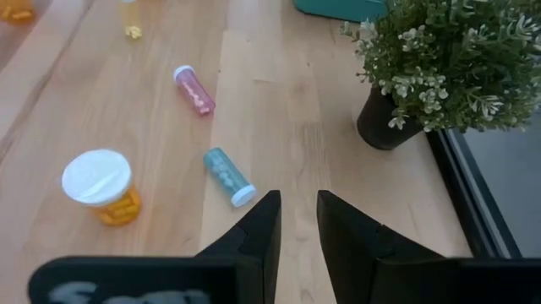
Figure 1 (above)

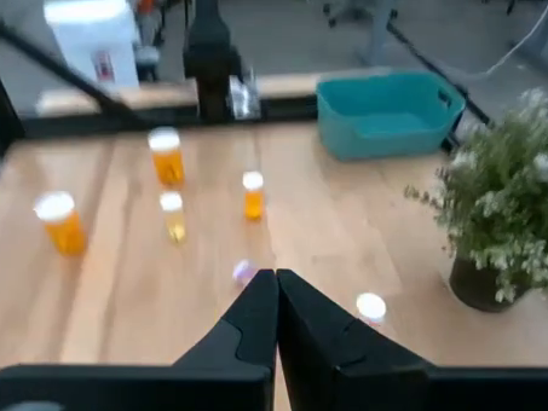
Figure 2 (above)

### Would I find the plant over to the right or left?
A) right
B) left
A

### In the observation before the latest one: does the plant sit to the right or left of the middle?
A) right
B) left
A

